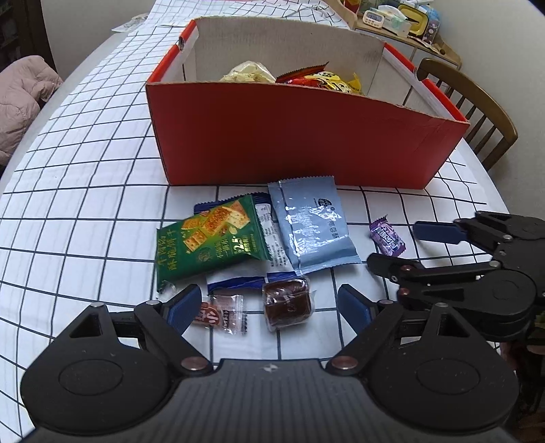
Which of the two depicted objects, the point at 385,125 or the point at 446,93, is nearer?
the point at 385,125

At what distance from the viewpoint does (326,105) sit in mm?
158

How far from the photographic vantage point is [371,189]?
249 mm

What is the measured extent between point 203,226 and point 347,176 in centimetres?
14.1

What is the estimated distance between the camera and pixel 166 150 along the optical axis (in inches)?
7.37

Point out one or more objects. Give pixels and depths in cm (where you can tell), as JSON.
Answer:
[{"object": "green cracker pack", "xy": [211, 242], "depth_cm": 17.1}, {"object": "red box", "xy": [300, 136], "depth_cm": 18.4}, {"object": "brown candy", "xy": [288, 302], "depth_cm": 15.2}, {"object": "purple candy", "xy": [388, 237], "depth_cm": 21.2}, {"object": "light blue pack", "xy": [312, 225], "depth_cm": 19.8}, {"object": "wooden chair", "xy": [477, 109]}]

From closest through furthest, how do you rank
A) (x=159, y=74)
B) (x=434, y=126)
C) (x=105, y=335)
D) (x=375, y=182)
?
(x=105, y=335) < (x=159, y=74) < (x=434, y=126) < (x=375, y=182)

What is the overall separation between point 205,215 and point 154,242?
0.177 ft

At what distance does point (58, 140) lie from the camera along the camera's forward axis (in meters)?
0.249

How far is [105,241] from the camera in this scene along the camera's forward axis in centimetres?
18.9

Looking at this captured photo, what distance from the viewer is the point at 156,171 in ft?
0.767

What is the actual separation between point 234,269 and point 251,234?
0.028 m

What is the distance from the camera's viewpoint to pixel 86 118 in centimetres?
27.4

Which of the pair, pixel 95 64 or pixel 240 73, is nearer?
pixel 240 73

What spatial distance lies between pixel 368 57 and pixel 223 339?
0.404m

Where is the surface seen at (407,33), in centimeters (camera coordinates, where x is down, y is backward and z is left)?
(-77.0, -68.3, -55.2)

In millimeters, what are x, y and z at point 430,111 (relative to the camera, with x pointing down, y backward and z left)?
(-129, -224, -181)

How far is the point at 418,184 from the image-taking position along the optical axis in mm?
253
